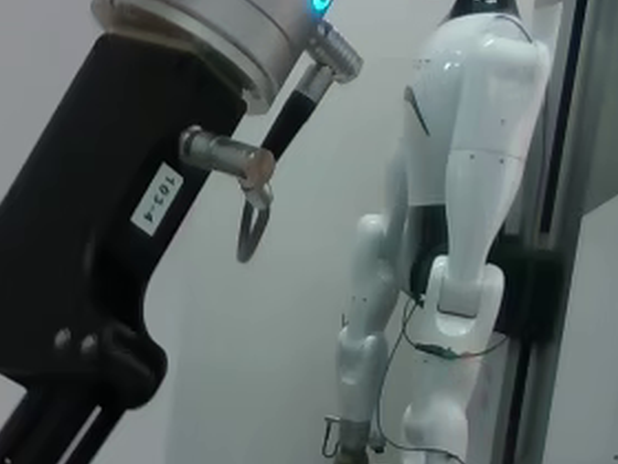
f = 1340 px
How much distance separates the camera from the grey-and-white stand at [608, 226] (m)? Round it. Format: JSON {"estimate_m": 2.0}
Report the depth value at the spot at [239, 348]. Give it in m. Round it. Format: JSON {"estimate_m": 2.6}
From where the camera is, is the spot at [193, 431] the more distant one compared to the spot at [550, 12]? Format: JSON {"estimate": true}
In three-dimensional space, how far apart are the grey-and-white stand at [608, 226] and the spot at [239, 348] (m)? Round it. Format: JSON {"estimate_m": 0.9}
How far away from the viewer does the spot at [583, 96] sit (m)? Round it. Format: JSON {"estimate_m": 2.1}
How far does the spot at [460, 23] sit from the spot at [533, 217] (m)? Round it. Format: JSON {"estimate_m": 0.3}
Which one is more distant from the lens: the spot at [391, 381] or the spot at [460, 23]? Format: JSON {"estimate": "spot at [391, 381]"}
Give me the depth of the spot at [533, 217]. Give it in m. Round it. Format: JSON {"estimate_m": 2.1}
